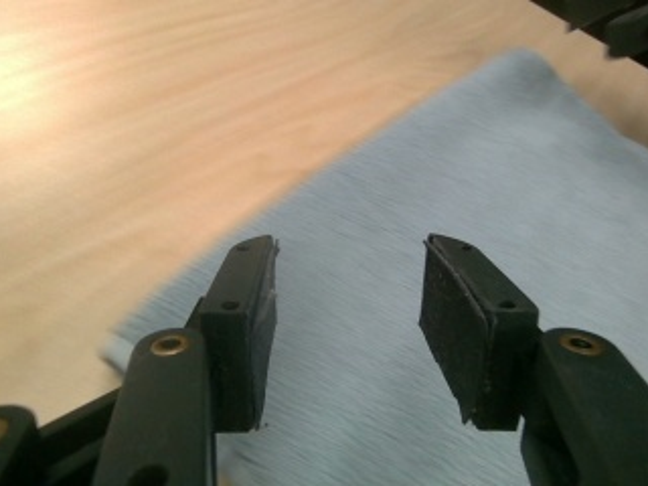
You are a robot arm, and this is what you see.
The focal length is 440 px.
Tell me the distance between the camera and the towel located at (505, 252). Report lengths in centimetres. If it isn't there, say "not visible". 23.6 cm
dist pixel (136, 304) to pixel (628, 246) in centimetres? 27.4 cm
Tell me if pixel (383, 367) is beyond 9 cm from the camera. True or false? true
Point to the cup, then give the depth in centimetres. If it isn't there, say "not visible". not visible
